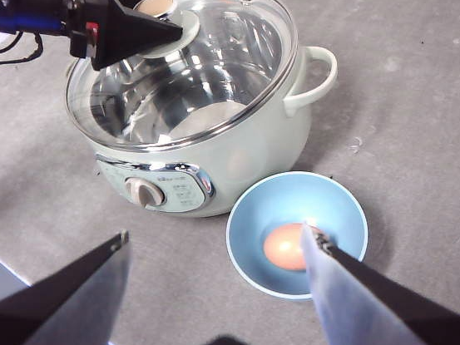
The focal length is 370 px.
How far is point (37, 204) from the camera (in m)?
0.494
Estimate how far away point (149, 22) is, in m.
0.324
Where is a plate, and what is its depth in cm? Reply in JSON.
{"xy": [338, 203], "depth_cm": 34.8}
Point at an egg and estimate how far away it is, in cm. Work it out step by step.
Position in the image: (284, 246)
Edges: (282, 225), (285, 268)
Size in the image = sqrt((285 - 282)^2 + (268 - 225)^2) = 43 px
True size ≈ 3.9 cm
Depth = focal length * true size / size in the image = 370 * 3.9 / 43 = 33.6 cm
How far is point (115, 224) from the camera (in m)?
0.445
